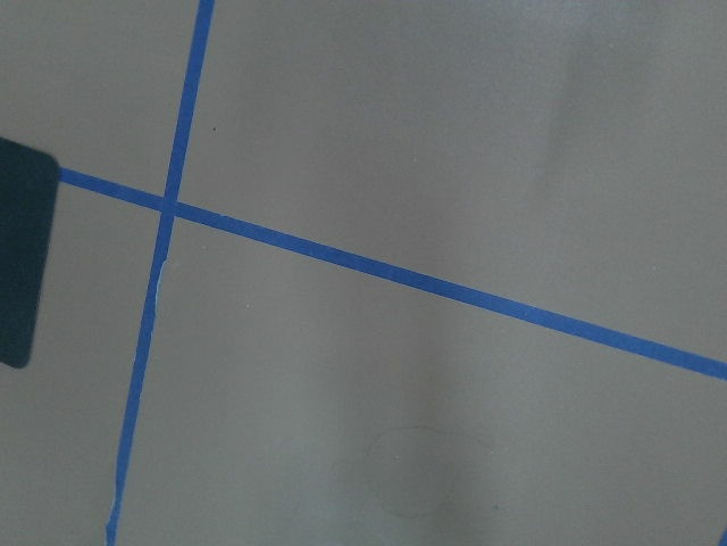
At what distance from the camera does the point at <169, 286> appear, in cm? Roughly 36.0 centimeters from the viewpoint.
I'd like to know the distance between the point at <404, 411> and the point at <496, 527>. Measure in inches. About 4.0 inches, straight-line.
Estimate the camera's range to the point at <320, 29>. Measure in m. It's 0.310 meters away.
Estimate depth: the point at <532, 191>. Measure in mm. It's roughly 306 millimeters from the lens.
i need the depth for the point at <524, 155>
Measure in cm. Roughly 30.3 centimeters.
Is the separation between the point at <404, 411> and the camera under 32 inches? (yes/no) yes
